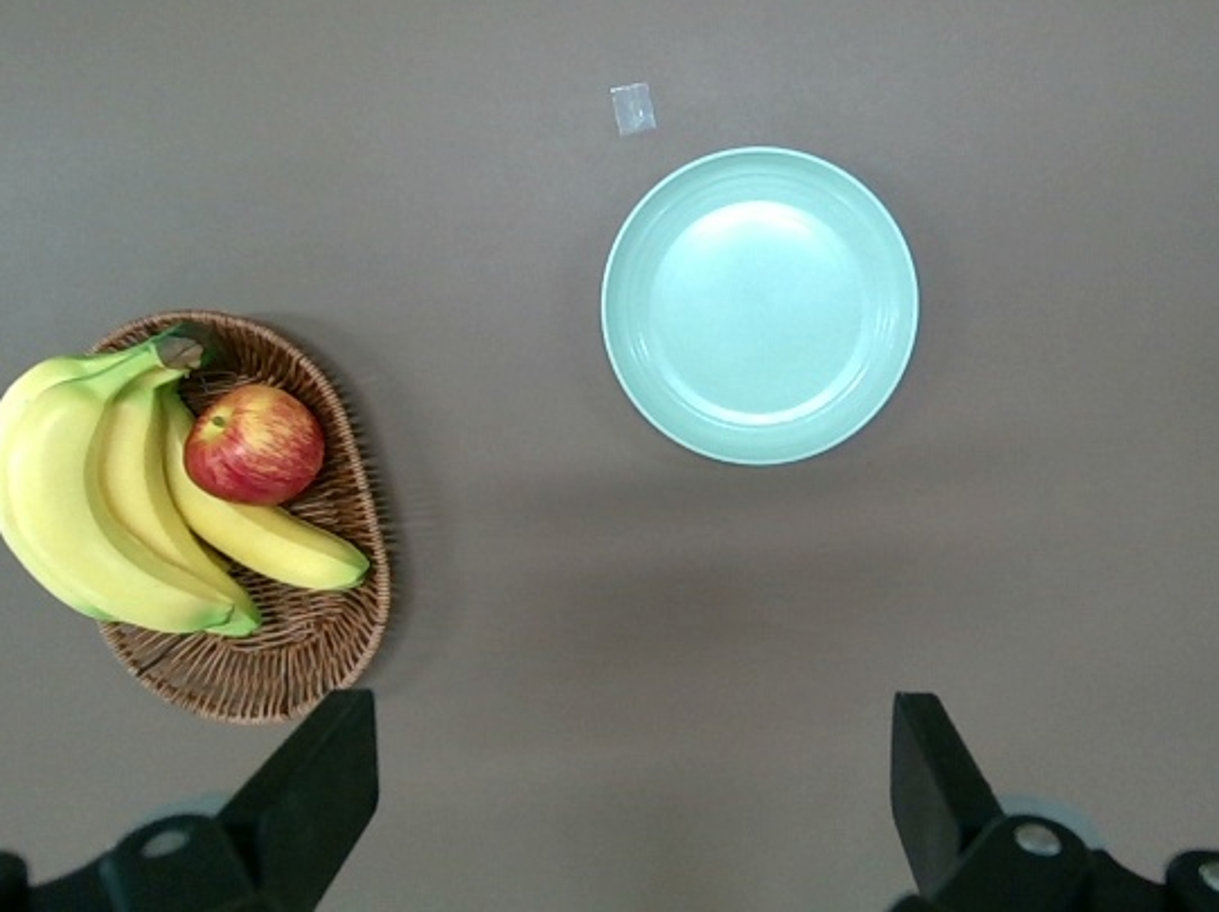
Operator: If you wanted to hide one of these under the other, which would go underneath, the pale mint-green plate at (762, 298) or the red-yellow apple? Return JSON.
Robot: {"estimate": "the red-yellow apple"}
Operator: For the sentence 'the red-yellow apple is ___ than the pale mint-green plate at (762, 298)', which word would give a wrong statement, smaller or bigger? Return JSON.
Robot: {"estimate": "bigger"}
